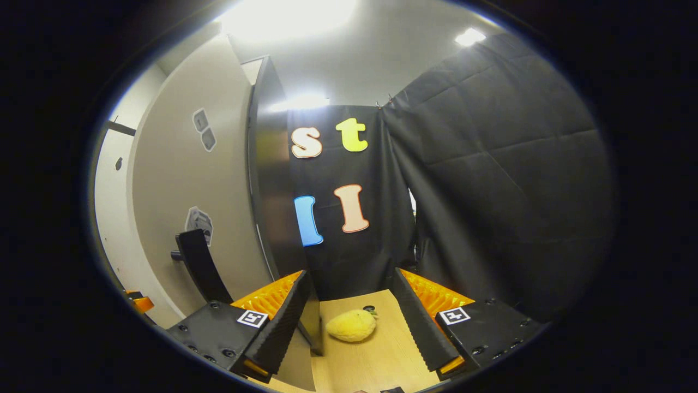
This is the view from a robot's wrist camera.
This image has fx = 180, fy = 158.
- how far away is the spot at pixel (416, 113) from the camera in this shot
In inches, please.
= 33.6
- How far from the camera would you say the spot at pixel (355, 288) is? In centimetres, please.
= 97.5
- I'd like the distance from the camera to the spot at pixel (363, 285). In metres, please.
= 0.994
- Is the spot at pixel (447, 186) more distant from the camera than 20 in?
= Yes.
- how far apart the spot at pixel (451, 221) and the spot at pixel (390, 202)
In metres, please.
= 0.459
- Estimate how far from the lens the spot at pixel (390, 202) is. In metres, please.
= 1.094
